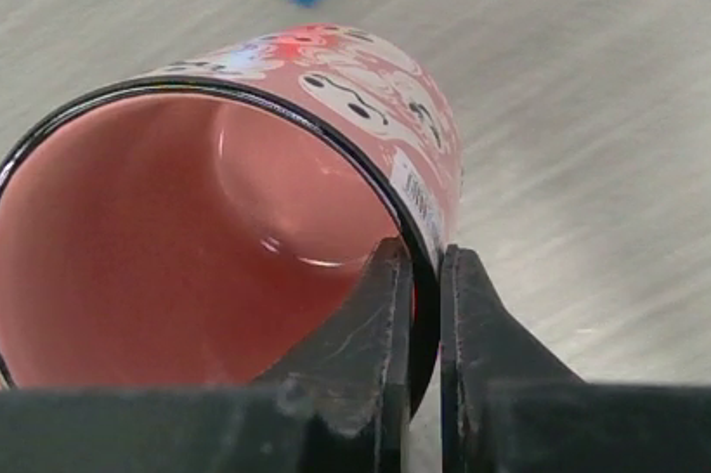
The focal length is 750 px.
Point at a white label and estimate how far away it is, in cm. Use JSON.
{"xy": [410, 184], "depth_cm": 13.1}
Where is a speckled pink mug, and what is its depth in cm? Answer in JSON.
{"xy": [191, 208], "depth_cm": 18.0}
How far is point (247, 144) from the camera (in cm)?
18.9
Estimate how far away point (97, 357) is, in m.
0.154
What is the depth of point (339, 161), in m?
0.188
